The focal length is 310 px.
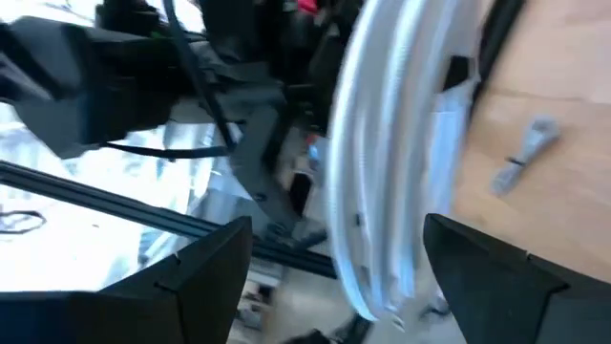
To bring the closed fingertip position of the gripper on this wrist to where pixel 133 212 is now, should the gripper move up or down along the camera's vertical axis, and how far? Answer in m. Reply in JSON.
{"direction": "down", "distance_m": 0.058}

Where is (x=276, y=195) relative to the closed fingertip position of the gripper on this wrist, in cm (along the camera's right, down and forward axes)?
(-2.4, -0.9, 3.1)

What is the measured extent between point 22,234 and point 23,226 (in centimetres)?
6.1

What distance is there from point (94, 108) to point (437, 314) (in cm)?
46.5

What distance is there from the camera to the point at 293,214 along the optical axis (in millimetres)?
156

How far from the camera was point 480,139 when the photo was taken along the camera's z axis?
0.511 m

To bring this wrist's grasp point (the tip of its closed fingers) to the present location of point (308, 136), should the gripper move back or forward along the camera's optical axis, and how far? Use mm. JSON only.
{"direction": "forward", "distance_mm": 63}

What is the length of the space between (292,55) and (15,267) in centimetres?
331.7

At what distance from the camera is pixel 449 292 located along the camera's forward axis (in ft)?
0.294

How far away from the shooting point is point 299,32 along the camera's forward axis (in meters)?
0.172

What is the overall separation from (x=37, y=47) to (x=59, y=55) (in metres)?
0.015

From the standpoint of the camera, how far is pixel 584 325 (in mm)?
50

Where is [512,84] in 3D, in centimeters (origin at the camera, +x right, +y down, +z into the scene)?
(31.7, -13.8, 47.1)

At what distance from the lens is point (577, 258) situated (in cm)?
29.8

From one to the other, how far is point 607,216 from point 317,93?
1.029ft

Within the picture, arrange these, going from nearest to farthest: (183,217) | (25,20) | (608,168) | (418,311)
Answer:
(25,20) → (608,168) → (418,311) → (183,217)

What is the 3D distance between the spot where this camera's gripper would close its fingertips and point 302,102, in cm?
7.5

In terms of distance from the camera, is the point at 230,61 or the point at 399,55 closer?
the point at 399,55

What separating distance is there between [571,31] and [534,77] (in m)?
0.064

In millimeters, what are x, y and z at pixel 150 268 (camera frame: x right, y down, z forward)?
(-34, 20, 66)

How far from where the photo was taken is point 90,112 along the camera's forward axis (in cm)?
14.5

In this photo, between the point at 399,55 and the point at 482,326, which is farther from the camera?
the point at 399,55

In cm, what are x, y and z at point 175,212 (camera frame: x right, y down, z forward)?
(-26.9, 7.8, 62.7)

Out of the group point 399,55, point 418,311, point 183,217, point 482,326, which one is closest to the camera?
point 482,326

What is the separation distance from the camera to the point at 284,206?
0.484 ft

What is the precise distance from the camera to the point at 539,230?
34.7 centimetres

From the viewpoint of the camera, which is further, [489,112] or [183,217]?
[183,217]
